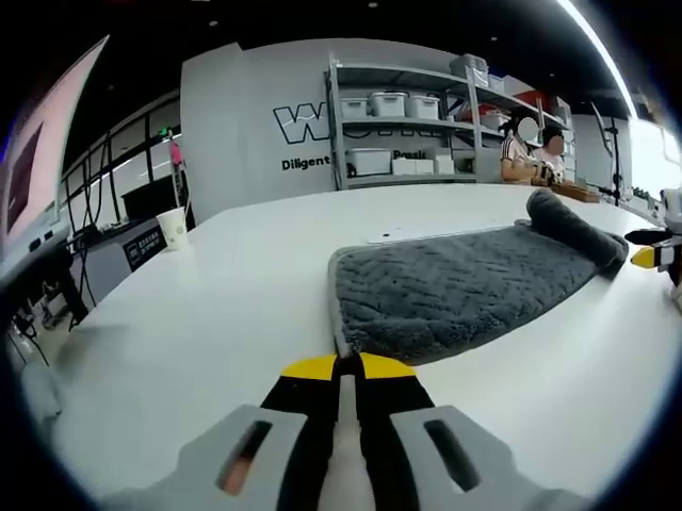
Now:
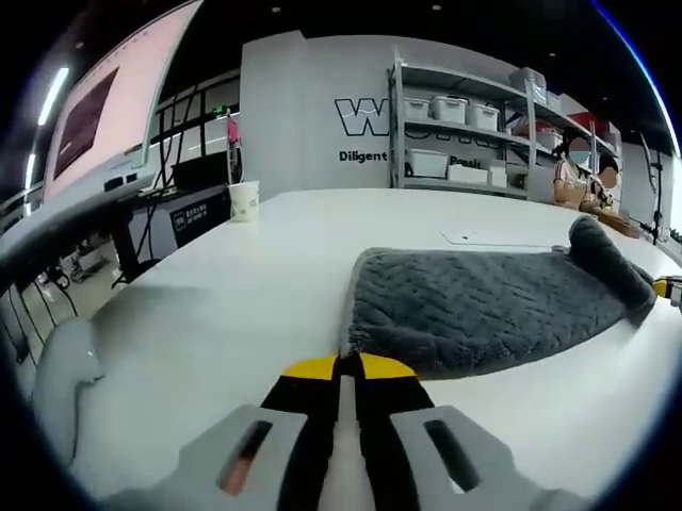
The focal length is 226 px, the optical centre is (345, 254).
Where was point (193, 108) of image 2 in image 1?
[138, 133]
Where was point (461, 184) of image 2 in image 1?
[408, 177]
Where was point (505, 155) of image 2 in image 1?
[450, 142]
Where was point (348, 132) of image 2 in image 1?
[289, 140]
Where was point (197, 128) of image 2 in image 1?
[143, 153]
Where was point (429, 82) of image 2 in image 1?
[366, 80]
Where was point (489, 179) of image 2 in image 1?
[436, 168]
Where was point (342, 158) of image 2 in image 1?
[285, 167]
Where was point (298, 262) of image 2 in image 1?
[206, 288]
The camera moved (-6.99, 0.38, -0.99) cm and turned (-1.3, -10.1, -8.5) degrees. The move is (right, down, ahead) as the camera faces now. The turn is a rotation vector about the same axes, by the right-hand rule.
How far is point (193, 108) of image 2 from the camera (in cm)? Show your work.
Same point in image 1: (138, 133)
Lens distortion: too large to triangulate
Depth ≈ 248.9 cm
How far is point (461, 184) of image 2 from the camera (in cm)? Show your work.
Same point in image 1: (408, 177)
Lens distortion: too large to triangulate
Depth ≈ 193.8 cm
